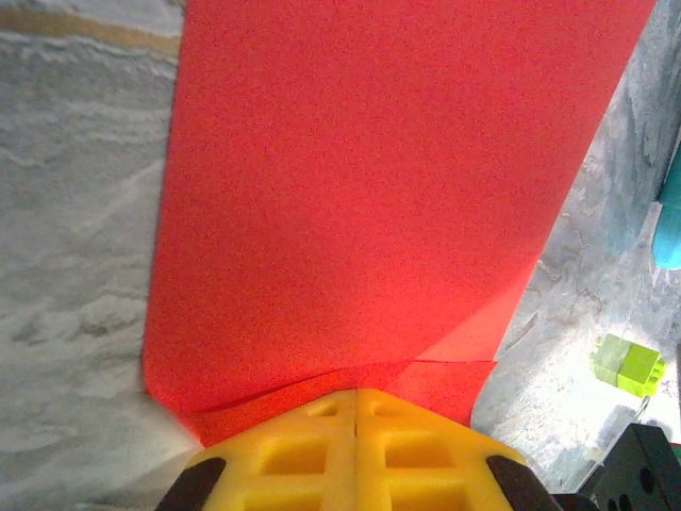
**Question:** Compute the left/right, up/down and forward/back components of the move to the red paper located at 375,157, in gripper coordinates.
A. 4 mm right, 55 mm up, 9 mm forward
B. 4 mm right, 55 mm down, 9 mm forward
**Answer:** A

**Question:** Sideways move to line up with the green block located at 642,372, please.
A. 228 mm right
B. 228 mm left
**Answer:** A

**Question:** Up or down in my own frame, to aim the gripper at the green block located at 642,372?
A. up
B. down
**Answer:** B

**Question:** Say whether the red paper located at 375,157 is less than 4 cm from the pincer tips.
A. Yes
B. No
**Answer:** B

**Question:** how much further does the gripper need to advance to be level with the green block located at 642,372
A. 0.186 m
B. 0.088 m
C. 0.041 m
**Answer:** A

